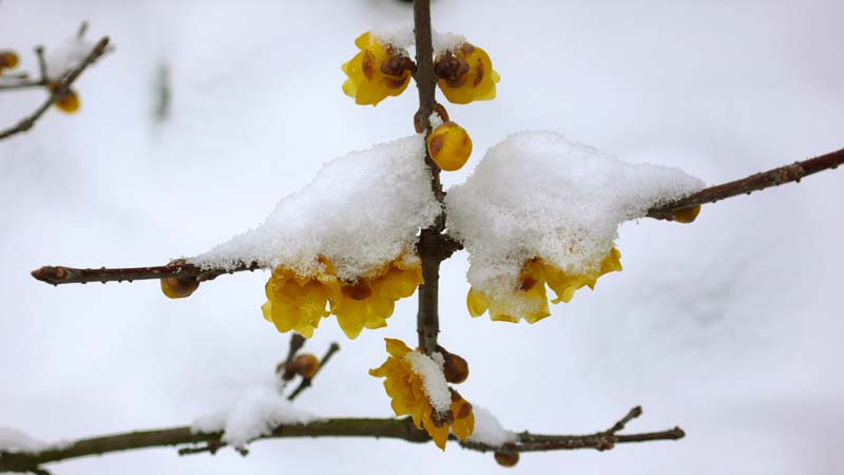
<question>the spot at (542,274) further than 300 millimetres from cam</question>
<answer>nope</answer>
<question>the spot at (355,287) further than 400 millimetres from cam</question>
<answer>nope</answer>
<question>the wintersweet blossom seen at (535,290) further than 90 millimetres from cam</question>
<answer>yep</answer>
<question>the flower cluster seen at (339,297) further than 300 millimetres from cam</question>
<answer>nope</answer>
<question>the spot at (426,383) further than 490 millimetres from cam</question>
<answer>nope</answer>
<question>the spot at (327,208) further than 400 millimetres from cam</question>
<answer>nope</answer>
<question>Judging from the image, how far is the wintersweet blossom seen at (535,290) from the flower cluster seen at (339,297)?</question>
<answer>47 millimetres</answer>
